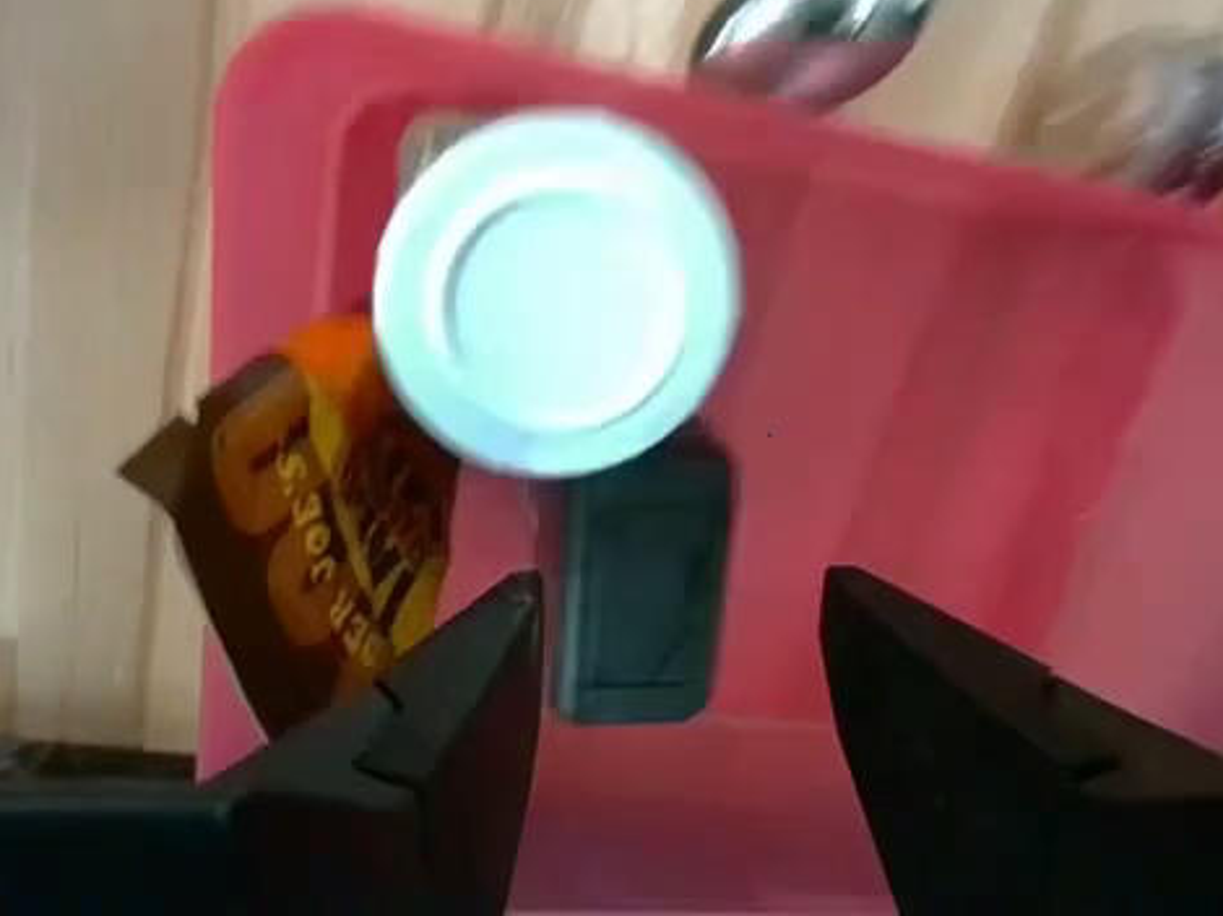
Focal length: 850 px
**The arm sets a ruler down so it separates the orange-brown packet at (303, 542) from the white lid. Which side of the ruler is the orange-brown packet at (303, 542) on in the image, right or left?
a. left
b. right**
a.

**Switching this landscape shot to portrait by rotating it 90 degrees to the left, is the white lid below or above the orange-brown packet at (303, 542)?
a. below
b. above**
b.

